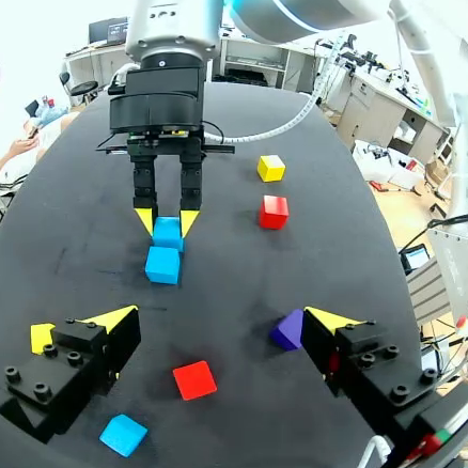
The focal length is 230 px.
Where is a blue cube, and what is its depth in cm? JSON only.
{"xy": [162, 265], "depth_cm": 21.9}
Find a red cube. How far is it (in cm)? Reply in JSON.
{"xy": [275, 206], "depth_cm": 27.3}
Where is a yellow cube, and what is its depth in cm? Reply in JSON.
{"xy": [269, 169], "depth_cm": 32.0}
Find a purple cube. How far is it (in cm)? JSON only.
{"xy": [286, 332], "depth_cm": 18.5}
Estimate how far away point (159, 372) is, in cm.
18.1
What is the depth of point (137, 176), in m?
0.224
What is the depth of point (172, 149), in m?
0.204
